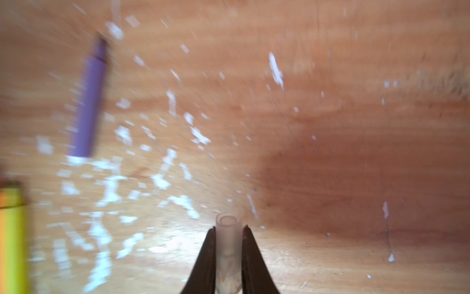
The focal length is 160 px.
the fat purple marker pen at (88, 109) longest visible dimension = 12.3 cm
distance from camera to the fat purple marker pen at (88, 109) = 16.4 cm
